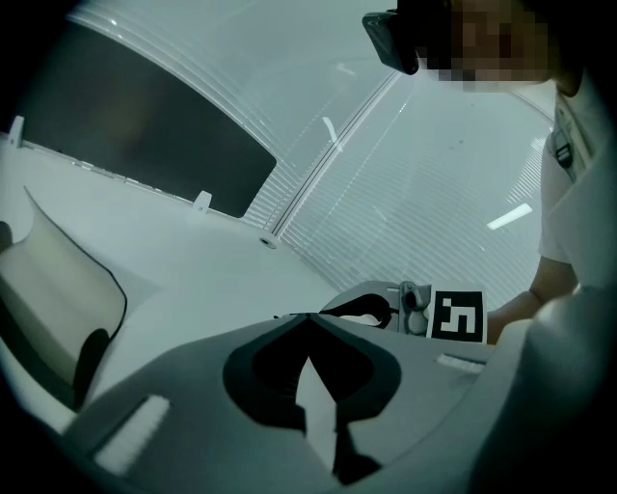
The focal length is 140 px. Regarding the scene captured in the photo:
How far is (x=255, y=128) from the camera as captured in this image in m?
0.37

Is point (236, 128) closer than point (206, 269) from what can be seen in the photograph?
No

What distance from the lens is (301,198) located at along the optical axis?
2.156 feet

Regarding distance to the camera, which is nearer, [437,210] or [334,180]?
[437,210]

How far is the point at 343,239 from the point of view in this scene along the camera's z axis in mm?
566

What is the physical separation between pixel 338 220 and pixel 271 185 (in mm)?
304

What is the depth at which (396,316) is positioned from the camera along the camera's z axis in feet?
0.50

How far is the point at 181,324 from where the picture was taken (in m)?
0.11

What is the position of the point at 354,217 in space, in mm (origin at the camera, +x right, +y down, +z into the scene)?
(181, -107, 563)

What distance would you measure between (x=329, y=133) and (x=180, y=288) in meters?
0.76

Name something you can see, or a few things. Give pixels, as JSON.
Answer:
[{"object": "glasses case", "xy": [58, 303]}]

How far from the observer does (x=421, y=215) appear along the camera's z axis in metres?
0.45

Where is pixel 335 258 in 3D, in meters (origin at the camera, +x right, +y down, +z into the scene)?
(0.103, 0.055, 0.568)

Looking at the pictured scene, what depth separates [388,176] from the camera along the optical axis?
1.723 ft

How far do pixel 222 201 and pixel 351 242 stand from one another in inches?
18.50

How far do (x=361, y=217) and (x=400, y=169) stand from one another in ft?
0.90

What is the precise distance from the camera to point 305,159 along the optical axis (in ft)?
1.90

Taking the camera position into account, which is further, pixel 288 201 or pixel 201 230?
pixel 288 201
